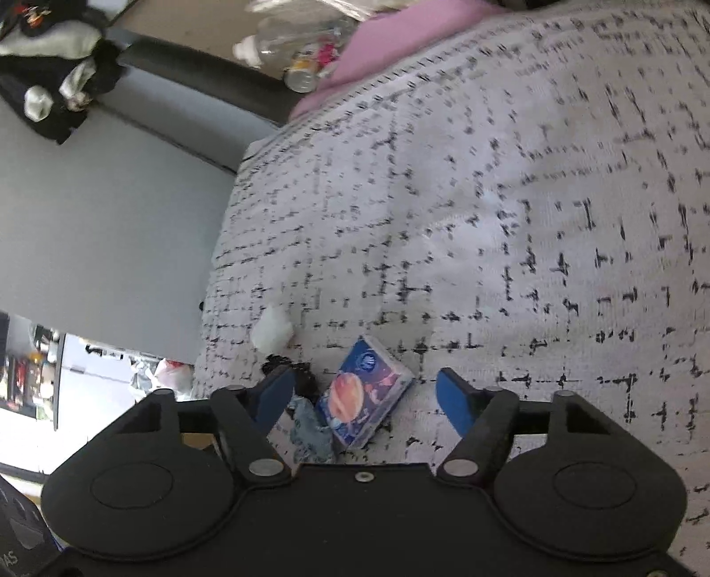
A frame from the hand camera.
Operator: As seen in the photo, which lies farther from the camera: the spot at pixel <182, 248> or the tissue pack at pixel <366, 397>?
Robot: I think the spot at pixel <182, 248>.
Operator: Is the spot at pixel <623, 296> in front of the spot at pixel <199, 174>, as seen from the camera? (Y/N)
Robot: Y.
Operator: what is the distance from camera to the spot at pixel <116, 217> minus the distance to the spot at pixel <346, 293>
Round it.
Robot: by 74cm
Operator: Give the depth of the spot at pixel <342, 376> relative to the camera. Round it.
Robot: Its depth is about 24cm.
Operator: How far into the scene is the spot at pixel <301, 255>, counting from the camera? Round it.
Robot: About 33cm from the camera.
